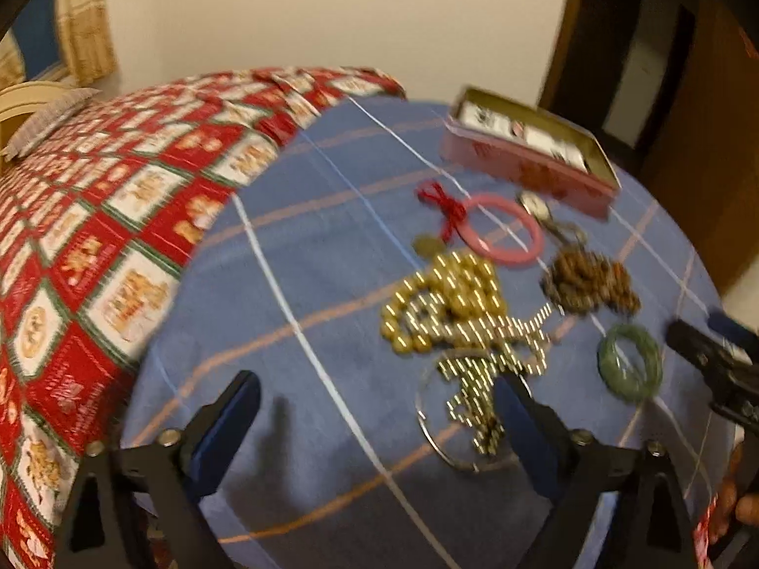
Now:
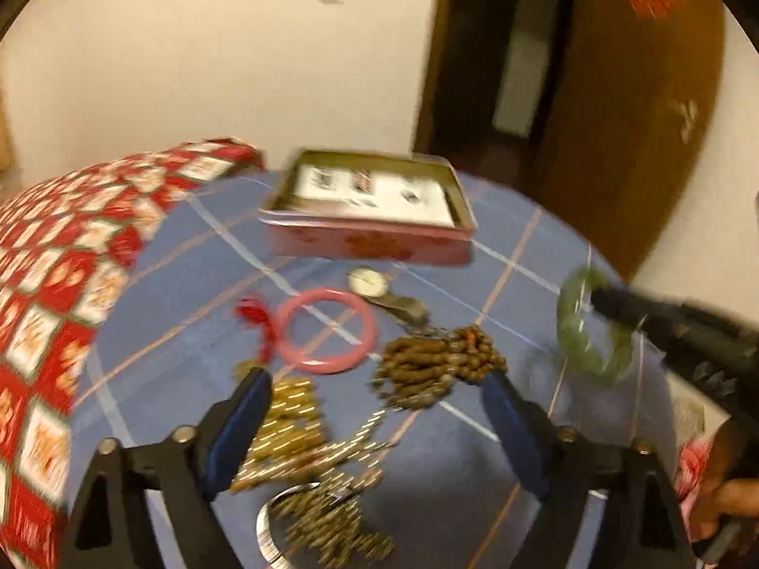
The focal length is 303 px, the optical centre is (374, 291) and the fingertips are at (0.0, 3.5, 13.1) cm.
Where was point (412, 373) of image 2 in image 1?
[577, 279]
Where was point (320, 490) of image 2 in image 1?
[494, 362]
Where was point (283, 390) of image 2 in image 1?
[472, 263]
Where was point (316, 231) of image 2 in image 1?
[493, 150]
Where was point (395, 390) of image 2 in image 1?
[559, 295]
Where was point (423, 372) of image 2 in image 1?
[584, 282]
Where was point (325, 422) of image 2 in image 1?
[500, 305]
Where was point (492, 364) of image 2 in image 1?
[631, 297]
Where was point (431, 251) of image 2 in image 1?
[581, 198]
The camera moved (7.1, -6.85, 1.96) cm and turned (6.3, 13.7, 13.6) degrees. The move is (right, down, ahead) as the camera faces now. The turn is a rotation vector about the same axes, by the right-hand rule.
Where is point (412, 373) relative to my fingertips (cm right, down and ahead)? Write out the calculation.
In image 1: (577, 279)
Lens distortion: too large to triangulate
Depth ≈ 19.1 cm
Right of the camera ≈ 2.5 cm
Down from the camera ≈ 5.4 cm
Offset = (right, down, depth) - fingertips = (2.5, 5.4, 19.1) - (0.0, 3.5, 13.1) = (2.5, 1.9, 6.0) cm
Between the fingers? no
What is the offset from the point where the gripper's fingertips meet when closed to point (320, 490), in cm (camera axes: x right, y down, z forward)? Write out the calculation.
In image 1: (494, 362)
Lens distortion: too large to triangulate
Depth ≈ 14.1 cm
Right of the camera ≈ -3.0 cm
Down from the camera ≈ 11.2 cm
Offset = (right, down, depth) - fingertips = (-3.0, 11.2, 14.1) - (0.0, 3.5, 13.1) = (-3.0, 7.7, 1.0) cm
Between the fingers? no
